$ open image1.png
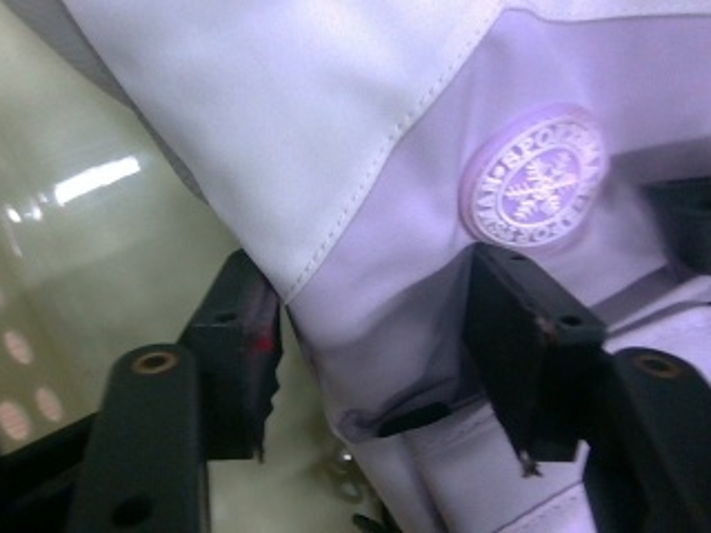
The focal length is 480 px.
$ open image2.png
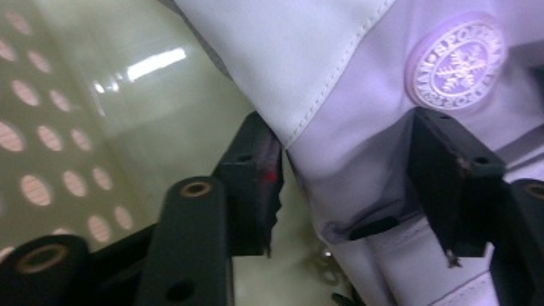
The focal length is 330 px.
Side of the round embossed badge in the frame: right.
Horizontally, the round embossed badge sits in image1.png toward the right.
